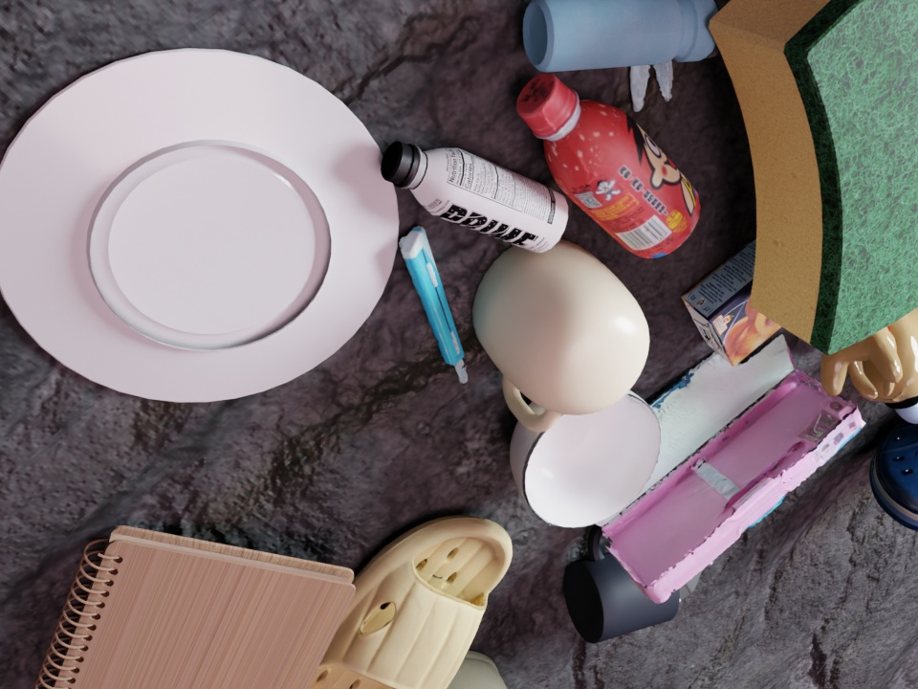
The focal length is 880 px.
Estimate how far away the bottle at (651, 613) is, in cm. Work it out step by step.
Opposite edges: (613, 574), (701, 574)
Real span ≈ 8.4 cm
Span in the image = 701 - 613 = 88 px
Distance from the camera = focal length · real span / span in the image = 880 · 8.4 / 88 = 84.0 cm
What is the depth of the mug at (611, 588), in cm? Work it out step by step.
Opposite edges: (585, 538), (676, 613)
Real span ≈ 10.4 cm
Span in the image = √((676 - 585)² + (613 - 538)²) = 118 px
Distance from the camera = focal length · real span / span in the image = 880 · 10.4 / 118 = 77.6 cm
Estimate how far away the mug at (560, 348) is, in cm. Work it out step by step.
Opposite edges: (517, 247), (590, 414)
Real span ≈ 11.9 cm
Span in the image = √((590 - 517)² + (414 - 247)²) = 182 px
Distance from the camera = focal length · real span / span in the image = 880 · 11.9 / 182 = 57.5 cm
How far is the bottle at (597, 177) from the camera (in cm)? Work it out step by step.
Opposite edges: (526, 83), (684, 241)
Real span ≈ 13.6 cm
Span in the image = √((684 - 526)² + (241 - 83)²) = 223 px
Distance from the camera = focal length · real span / span in the image = 880 · 13.6 / 223 = 53.7 cm
